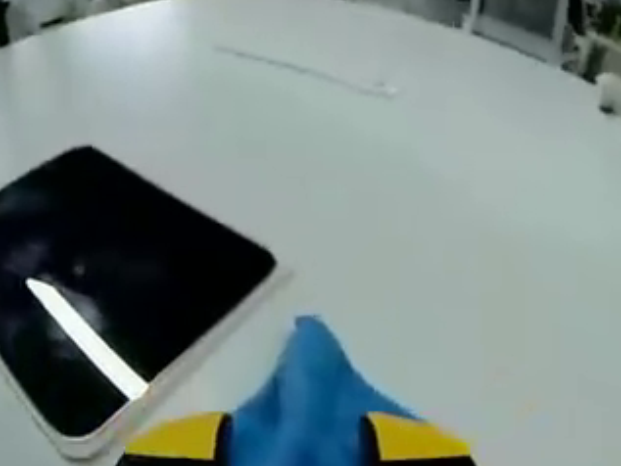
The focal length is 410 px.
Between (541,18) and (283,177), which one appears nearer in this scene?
(283,177)

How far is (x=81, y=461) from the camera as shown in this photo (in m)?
0.142

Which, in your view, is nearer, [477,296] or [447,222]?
[477,296]

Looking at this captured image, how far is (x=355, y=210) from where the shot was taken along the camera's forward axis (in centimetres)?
29.6

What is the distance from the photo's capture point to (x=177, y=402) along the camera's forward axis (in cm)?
17.4

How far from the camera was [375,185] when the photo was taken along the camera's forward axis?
32.4cm

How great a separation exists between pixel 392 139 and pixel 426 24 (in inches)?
27.30

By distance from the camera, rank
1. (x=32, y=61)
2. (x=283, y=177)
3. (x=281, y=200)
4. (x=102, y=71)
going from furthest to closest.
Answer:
(x=32, y=61) → (x=102, y=71) → (x=283, y=177) → (x=281, y=200)

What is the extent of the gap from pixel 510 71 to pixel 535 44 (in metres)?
1.157

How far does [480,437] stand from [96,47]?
0.718 m

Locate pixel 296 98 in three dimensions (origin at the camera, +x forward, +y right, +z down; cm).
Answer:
(43.7, -1.3, -14.7)

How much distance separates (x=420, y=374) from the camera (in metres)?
0.200

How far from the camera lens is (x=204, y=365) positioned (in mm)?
191

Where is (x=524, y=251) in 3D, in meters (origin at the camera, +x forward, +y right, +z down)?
(0.283, 0.161, 0.014)

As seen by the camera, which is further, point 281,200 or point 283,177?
point 283,177

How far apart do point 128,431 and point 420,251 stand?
0.675 ft

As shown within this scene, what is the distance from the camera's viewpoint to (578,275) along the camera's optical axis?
27.2cm

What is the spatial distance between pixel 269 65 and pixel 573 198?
40.3 centimetres

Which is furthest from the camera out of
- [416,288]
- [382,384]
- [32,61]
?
[32,61]

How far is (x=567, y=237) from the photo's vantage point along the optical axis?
304 millimetres

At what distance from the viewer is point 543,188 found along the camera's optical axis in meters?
0.359

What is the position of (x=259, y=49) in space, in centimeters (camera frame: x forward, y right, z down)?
(57.5, -7.2, -27.4)

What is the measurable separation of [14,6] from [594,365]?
8.145 feet
